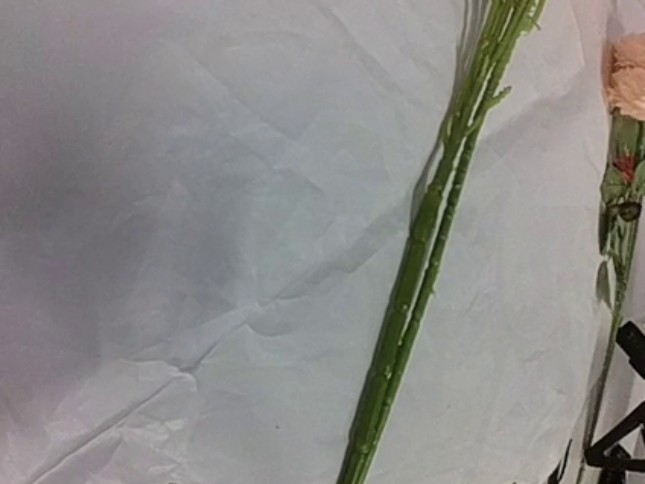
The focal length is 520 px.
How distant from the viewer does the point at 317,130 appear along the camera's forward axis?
0.558ft

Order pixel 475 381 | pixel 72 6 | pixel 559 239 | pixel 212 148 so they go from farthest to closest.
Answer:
pixel 559 239 > pixel 475 381 > pixel 212 148 > pixel 72 6

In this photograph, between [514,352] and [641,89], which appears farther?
[641,89]

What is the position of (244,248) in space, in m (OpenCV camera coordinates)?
(-0.024, 0.002, 0.155)

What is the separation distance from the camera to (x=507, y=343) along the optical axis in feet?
0.90

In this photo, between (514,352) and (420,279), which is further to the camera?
(514,352)

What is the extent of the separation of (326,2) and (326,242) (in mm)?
84

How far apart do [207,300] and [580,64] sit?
1.055 feet

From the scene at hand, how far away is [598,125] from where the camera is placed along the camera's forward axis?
0.36 metres

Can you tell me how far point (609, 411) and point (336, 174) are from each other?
0.44 m

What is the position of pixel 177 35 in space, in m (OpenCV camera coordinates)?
(-0.041, -0.057, 0.133)

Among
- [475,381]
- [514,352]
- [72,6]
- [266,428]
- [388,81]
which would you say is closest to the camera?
[72,6]

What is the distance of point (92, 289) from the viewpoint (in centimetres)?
12.4

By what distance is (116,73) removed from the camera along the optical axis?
12.3cm

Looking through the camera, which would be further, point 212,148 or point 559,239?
point 559,239

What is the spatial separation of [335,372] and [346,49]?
0.12m

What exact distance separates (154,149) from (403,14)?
12.1 centimetres

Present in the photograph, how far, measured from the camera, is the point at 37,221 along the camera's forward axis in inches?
4.45

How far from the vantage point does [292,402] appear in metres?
0.17

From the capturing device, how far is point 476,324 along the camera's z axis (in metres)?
0.25

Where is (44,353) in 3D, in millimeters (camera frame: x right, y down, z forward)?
(-70, 28, 116)

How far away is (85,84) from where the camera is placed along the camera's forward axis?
0.388 feet

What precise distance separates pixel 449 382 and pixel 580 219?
18.1cm
